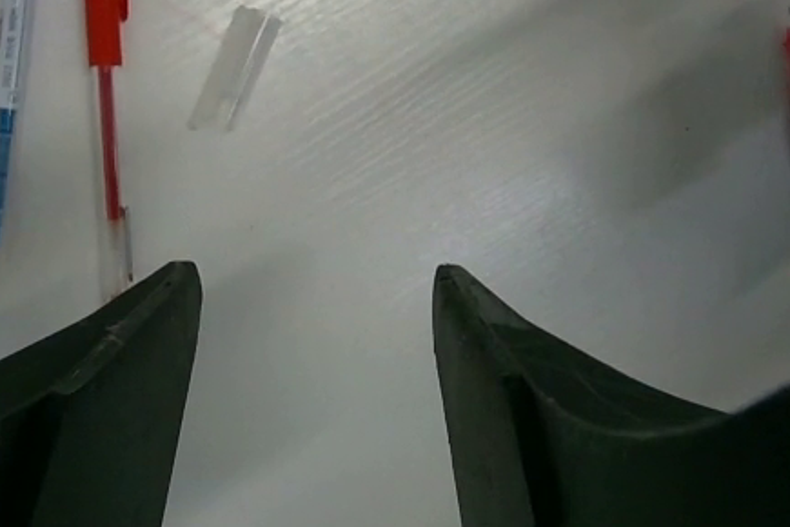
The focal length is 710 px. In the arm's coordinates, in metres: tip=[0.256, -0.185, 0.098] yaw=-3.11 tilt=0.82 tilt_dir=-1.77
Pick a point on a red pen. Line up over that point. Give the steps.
Red pen: at (100, 26)
Going straight down, the gripper lands at: (257, 218)
Error right in the image ≈ -0.049 m
Error up in the image ≈ 0.064 m
Image right, in the arm's axes = (cos(yaw), sin(yaw)) = (cos(-3.11), sin(-3.11)) = (-1.000, -0.032)
Image up, in the arm's axes = (-sin(yaw), cos(yaw)) = (0.032, -1.000)
Move = error right × image right + error up × image up = -0.049 × (-1.000, -0.032) + 0.064 × (0.032, -1.000) = (0.051, -0.062) m
New position = tip + move = (0.256, -0.185) + (0.051, -0.062) = (0.307, -0.247) m
Length of the move = √(0.051² + (-0.062)²) = 0.080 m
Lined up already (within 0.02 m)? 0.080 ≥ 0.02, so no
